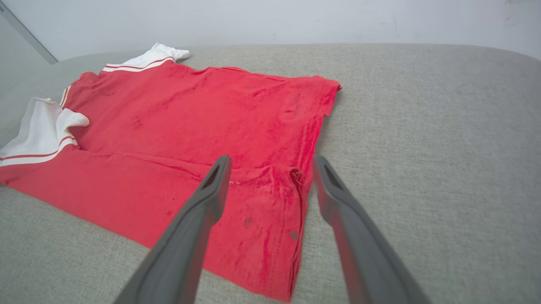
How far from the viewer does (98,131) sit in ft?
0.903

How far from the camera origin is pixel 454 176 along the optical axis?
0.566 ft

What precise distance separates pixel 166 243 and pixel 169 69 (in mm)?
337

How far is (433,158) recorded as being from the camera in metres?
0.185

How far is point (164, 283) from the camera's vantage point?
5.4 cm

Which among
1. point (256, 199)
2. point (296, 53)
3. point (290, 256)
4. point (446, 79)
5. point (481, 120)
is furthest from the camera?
point (296, 53)

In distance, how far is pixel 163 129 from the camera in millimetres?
255

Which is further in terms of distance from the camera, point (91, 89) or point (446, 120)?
point (91, 89)

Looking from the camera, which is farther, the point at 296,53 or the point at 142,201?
the point at 296,53

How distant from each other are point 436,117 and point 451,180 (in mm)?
77

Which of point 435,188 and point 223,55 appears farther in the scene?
point 223,55

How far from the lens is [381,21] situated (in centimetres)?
43.4

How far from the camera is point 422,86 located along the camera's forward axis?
24.3cm

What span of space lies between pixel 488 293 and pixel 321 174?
6.02 inches

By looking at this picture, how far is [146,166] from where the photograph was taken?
0.723ft

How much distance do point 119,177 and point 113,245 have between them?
0.070 m

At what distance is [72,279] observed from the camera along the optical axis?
0.176m

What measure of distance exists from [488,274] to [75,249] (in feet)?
1.123

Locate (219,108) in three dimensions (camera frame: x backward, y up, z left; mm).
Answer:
(-262, 51, 62)

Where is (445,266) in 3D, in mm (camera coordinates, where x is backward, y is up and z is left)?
(-138, -83, -124)

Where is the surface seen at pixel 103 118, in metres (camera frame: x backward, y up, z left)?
(-0.289, 0.044, 0.235)

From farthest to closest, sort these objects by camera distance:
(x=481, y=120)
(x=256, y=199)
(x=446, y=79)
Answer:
(x=446, y=79), (x=481, y=120), (x=256, y=199)

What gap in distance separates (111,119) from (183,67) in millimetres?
129
